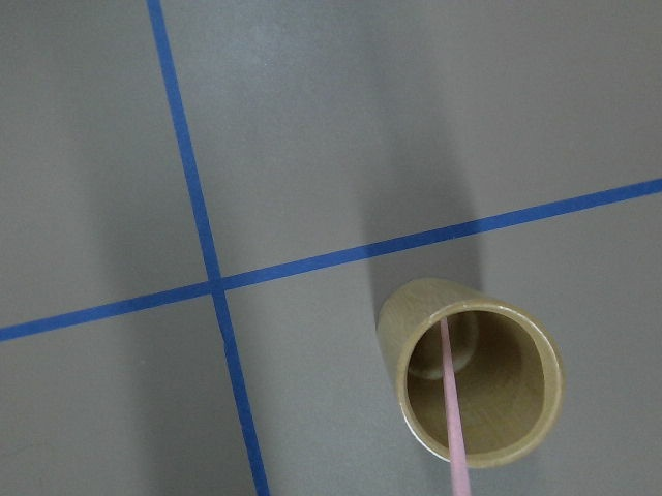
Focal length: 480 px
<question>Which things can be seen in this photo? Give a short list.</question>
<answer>A cup, a thin stick, a surface with crossing lines</answer>
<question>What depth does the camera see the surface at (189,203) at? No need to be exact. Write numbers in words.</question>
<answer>Fourteen inches</answer>
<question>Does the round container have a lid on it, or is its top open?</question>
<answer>Its top is open</answer>
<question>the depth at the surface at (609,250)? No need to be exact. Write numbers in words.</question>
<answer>Fourteen inches</answer>
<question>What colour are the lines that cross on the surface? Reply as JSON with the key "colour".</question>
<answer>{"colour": "blue"}</answer>
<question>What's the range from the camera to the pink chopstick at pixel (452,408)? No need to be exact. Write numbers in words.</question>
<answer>Ten inches</answer>
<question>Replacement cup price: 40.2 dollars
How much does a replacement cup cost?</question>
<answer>A replacement cup costs 40.2 dollars.</answer>
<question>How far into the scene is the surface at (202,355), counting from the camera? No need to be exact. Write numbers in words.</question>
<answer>Fourteen inches</answer>
